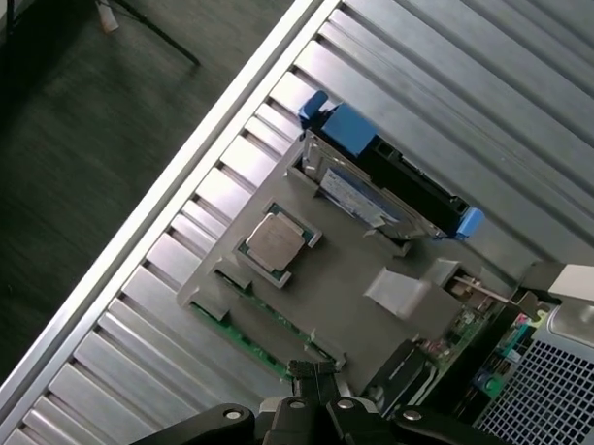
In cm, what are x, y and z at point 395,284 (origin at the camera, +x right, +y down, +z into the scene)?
(7.8, 4.9, 30.2)

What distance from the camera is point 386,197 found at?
226mm

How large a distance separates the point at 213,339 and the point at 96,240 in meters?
1.019

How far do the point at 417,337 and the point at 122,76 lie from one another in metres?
1.283

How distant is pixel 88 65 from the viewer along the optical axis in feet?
4.148

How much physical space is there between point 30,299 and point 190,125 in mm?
759

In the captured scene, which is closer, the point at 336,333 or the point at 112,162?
the point at 336,333

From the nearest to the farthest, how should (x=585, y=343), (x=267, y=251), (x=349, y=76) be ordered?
(x=585, y=343) → (x=267, y=251) → (x=349, y=76)

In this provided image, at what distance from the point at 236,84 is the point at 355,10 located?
14.1cm

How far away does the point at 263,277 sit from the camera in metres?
0.361

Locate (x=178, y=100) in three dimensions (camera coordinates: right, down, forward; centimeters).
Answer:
(-38.7, -39.9, 124.8)

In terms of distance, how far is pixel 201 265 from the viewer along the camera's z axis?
1.194 ft

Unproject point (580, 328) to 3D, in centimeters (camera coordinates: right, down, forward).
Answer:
(21.8, 8.1, 29.0)

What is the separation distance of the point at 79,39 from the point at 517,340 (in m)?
1.502

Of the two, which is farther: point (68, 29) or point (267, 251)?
point (68, 29)

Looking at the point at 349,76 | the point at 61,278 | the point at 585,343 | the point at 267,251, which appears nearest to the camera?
the point at 585,343

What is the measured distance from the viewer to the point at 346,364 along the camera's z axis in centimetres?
35.6

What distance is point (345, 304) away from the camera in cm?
36.0

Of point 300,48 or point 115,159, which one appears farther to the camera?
point 115,159

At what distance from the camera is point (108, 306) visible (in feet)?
1.214

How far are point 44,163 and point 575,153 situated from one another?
1.406m

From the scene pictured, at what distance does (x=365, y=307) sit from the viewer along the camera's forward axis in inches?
14.18

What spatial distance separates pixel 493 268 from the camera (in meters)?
0.371
